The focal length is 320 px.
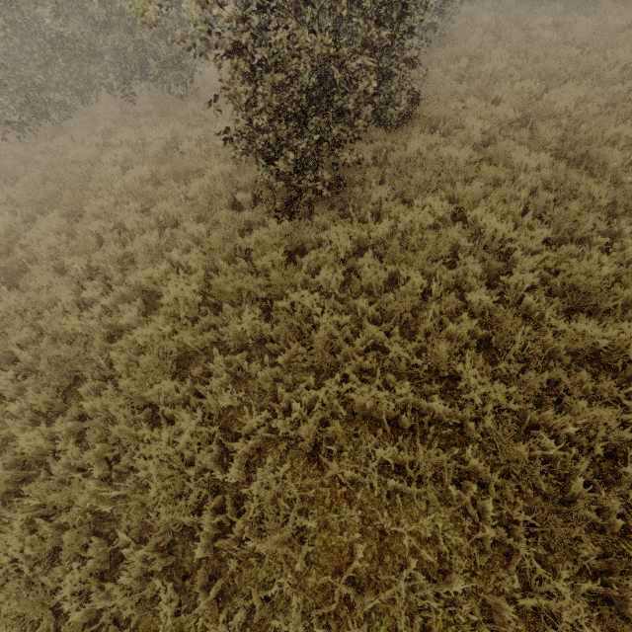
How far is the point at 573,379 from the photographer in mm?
3701

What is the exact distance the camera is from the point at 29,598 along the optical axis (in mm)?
3117

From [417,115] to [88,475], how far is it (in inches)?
387

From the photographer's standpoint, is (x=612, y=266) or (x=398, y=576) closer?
(x=398, y=576)

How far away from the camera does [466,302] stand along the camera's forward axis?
4895mm

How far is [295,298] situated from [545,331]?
11.1ft

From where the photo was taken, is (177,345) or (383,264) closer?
(177,345)

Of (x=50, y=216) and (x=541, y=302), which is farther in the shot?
(x=50, y=216)

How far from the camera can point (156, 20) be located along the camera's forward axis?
14.0 feet

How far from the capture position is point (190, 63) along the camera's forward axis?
9.52m

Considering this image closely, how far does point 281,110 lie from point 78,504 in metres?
5.83

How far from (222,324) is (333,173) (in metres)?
3.75

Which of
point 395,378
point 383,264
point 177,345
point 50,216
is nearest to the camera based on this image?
point 395,378

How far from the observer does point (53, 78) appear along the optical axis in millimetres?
8734

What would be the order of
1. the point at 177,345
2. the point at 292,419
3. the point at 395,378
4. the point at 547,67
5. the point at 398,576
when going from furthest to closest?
the point at 547,67 → the point at 177,345 → the point at 395,378 → the point at 292,419 → the point at 398,576

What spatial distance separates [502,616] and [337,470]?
70.0 inches

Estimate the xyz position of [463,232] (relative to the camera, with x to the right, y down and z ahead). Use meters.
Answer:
(2.58, -1.46, 5.52)

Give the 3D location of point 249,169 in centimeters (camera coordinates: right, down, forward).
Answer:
(-158, -349, 751)

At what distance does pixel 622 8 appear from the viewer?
32.5 feet

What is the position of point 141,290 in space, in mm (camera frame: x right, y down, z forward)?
(-3128, -452, 5672)

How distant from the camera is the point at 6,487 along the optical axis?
3895 mm

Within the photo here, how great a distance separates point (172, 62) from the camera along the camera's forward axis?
9258 millimetres

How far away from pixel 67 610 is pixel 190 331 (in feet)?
10.5
